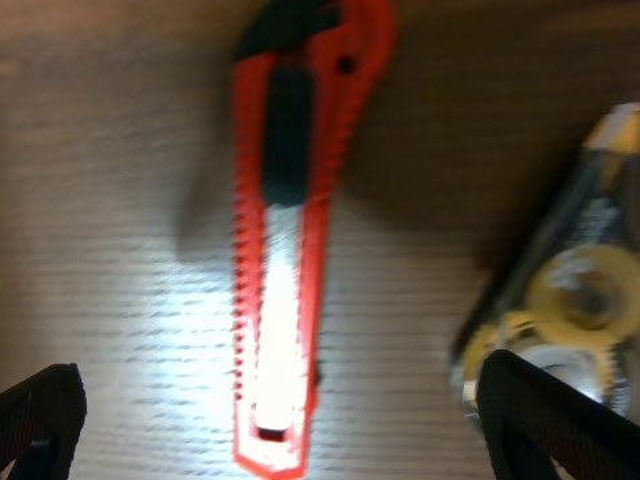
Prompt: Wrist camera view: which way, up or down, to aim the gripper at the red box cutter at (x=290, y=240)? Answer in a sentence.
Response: Seen from the hand camera, aiming at the red box cutter at (x=290, y=240) calls for a shift up.

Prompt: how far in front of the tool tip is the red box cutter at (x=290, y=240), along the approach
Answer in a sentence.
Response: The approach depth from the fingertips to the red box cutter at (x=290, y=240) is about 0.04 meters.

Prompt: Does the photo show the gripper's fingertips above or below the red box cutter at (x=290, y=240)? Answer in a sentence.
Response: In the photo, the gripper's fingertips are below the red box cutter at (x=290, y=240).

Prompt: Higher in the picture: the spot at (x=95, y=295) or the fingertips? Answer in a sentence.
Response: The spot at (x=95, y=295) is higher in the picture.

